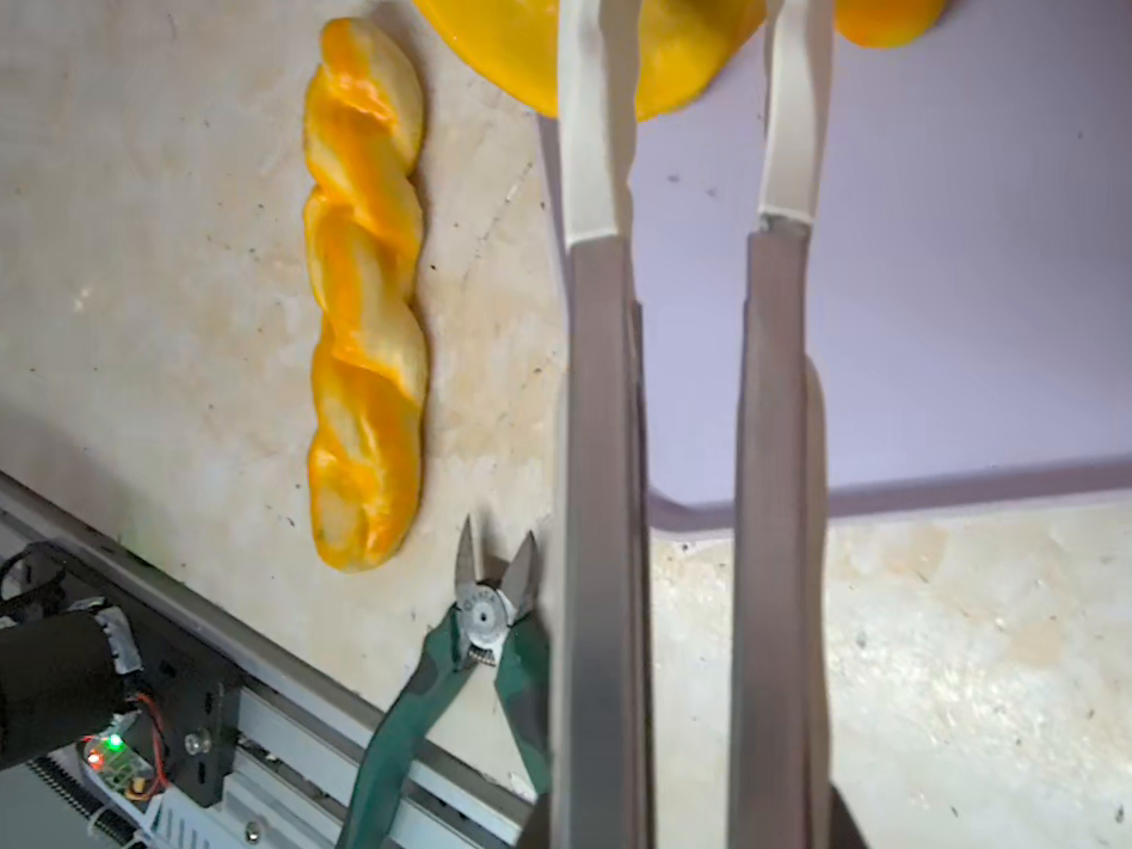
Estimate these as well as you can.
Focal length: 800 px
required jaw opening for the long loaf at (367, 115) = 3 cm
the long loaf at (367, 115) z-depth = 30 cm
